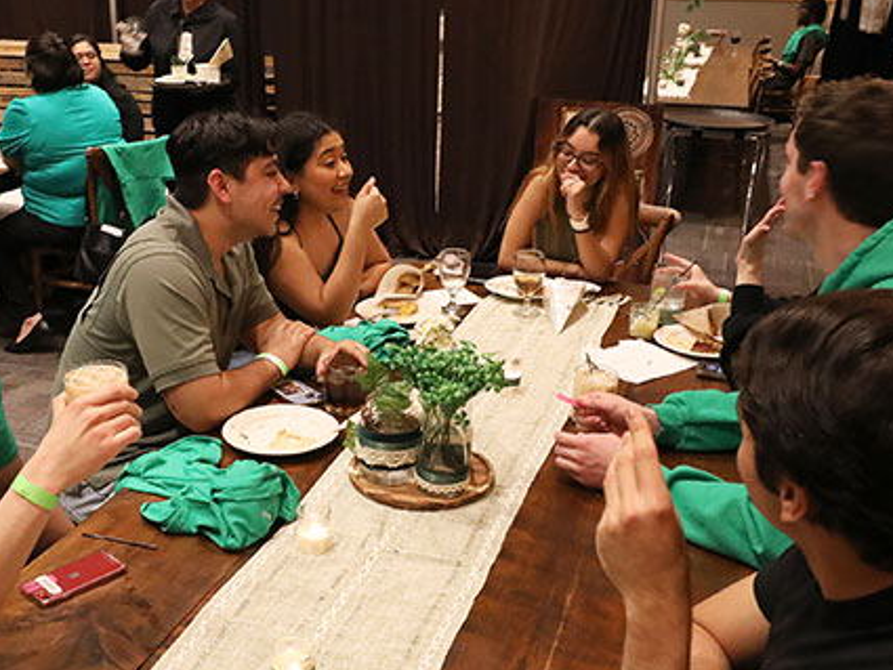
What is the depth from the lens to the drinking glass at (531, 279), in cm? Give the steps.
Edge pixels: (528, 247), (530, 303)
Actual size across the view ≈ 15.4 cm
Size in the image = √((530 - 528)² + (303 - 247)²) = 56 px
Focal length ≈ 1010 px
Depth = focal length · actual size / size in the image = 1010 · 15.4 / 56 = 277.8 cm
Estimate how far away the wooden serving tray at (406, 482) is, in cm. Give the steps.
Edge pixels: (350, 482), (495, 474)
Actual size across the view ≈ 25.6 cm
Size in the image = √((495 - 350)² + (482 - 474)²) = 145 px
Depth = focal length · actual size / size in the image = 1010 · 25.6 / 145 = 178.3 cm
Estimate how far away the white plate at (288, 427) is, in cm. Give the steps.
Edge pixels: (220, 430), (341, 430)
Actual size across the view ≈ 24.0 cm
Size in the image = 341 - 220 = 121 px
Depth = focal length · actual size / size in the image = 1010 · 24.0 / 121 = 200.3 cm
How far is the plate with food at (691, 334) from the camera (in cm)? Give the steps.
Edge pixels: (652, 338), (723, 338)
Actual size across the view ≈ 17.6 cm
Size in the image = 723 - 652 = 71 px
Depth = focal length · actual size / size in the image = 1010 · 17.6 / 71 = 250.4 cm
